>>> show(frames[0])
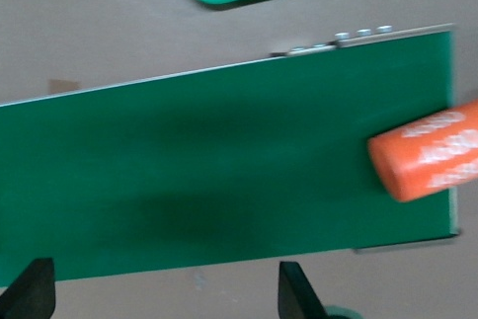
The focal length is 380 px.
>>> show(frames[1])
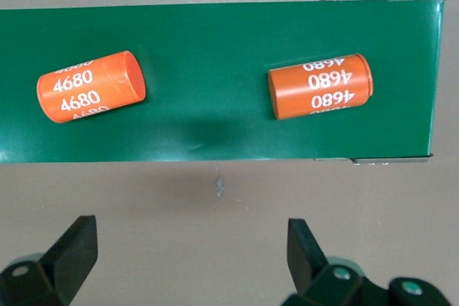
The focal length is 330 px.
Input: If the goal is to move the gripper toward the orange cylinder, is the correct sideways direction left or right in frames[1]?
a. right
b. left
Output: b. left
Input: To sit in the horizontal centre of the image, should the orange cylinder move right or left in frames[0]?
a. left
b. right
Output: a. left
